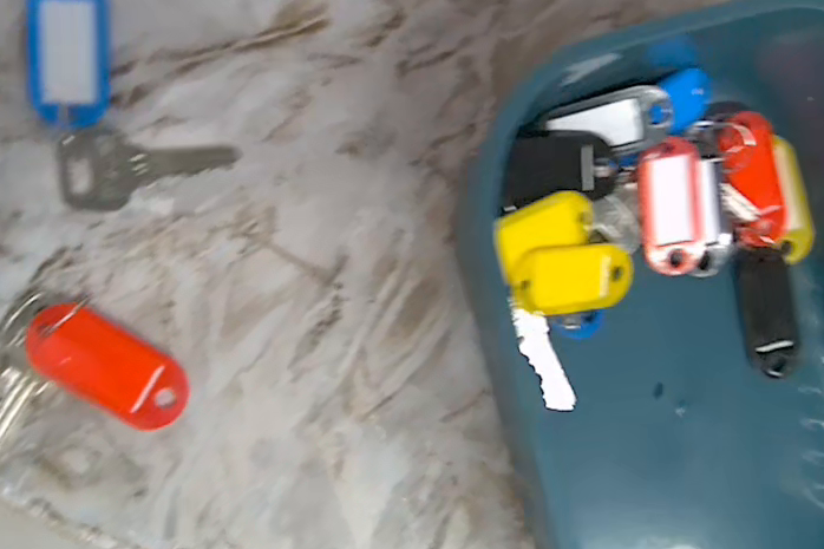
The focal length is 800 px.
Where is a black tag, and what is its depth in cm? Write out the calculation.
Position in the image: (765, 312)
Edge pixels: (758, 249), (778, 377)
Apparent size = √((778 - 758)² + (377 - 249)²) = 130 px
Real size ≈ 4.8 cm
Distance = focal length × real size / apparent size = 800 × 4.8 / 130 = 29.5 cm
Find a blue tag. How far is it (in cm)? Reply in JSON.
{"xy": [65, 41], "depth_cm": 23.5}
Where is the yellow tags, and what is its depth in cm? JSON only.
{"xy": [556, 257], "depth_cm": 26.6}
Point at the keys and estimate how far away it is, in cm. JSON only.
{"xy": [661, 202], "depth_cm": 28.5}
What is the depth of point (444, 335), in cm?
27.1
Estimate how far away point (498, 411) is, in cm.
27.6
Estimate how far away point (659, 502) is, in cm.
29.2
